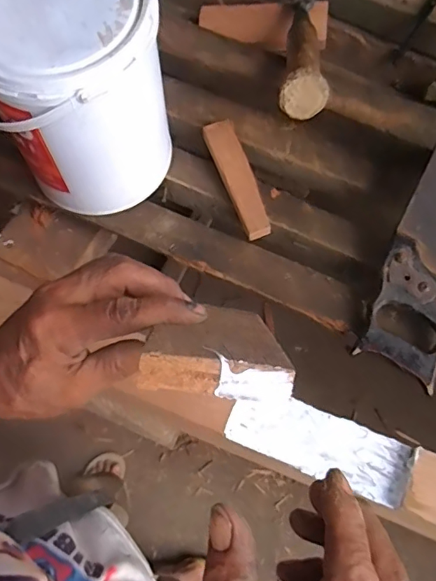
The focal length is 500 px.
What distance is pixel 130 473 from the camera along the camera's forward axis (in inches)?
47.87

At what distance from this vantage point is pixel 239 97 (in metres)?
0.64

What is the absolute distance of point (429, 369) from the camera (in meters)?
0.51

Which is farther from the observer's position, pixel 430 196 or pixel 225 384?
pixel 430 196

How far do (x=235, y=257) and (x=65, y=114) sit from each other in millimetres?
231

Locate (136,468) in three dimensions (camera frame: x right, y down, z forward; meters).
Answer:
(-0.211, 0.462, 1.221)

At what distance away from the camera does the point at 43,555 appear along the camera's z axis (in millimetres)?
372

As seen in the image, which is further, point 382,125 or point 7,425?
point 7,425

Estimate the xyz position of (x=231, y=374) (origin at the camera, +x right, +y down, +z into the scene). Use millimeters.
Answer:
(6, 40, 229)

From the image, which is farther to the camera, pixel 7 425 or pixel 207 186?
pixel 7 425

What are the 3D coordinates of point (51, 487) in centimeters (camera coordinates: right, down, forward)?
(-18.3, 21.8, 51.4)

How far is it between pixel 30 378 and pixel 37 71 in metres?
0.28

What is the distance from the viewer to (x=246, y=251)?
58.4 centimetres

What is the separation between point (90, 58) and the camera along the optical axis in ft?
1.44

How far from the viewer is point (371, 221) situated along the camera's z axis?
59.7 cm

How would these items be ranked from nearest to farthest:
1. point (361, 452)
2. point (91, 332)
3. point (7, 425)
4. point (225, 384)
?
point (225, 384) < point (91, 332) < point (361, 452) < point (7, 425)

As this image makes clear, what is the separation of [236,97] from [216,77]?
0.03 metres

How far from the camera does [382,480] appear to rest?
413 millimetres

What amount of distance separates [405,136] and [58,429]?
104.1 centimetres

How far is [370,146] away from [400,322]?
21.3 centimetres

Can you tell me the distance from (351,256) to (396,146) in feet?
0.46

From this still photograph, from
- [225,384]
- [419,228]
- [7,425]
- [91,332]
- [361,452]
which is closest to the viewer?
[225,384]

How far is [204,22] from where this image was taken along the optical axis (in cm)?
64.6
